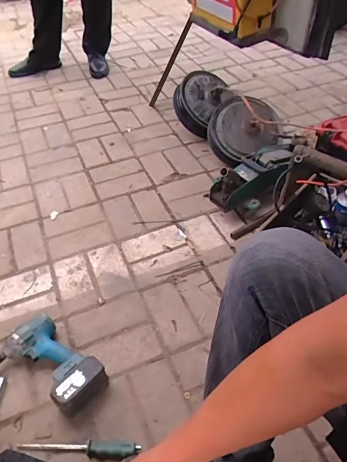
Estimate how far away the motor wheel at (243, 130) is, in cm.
131.0
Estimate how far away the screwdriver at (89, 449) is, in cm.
72.3
